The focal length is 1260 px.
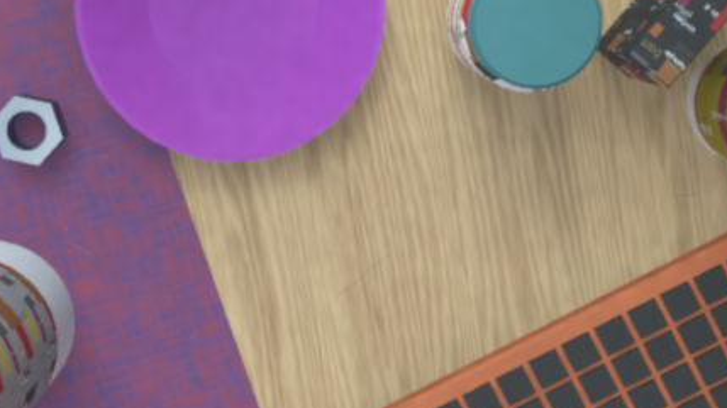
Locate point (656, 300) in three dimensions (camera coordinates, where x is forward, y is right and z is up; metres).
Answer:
(0.658, 0.151, -0.049)

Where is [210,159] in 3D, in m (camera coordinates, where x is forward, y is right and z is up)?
(0.633, -0.077, 0.022)

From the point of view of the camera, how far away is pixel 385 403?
0.679m

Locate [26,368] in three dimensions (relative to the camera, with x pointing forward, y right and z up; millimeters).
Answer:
(568, -151, -73)

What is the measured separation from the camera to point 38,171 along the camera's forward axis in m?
0.656

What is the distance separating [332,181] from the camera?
25.96 inches

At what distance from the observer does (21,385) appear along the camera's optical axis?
21.96 inches

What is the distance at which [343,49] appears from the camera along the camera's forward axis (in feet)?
2.083

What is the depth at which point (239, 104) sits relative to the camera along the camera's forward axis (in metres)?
0.644

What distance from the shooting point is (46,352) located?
1.986ft

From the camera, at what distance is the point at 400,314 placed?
2.203 ft

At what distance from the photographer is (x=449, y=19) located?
2.030 ft
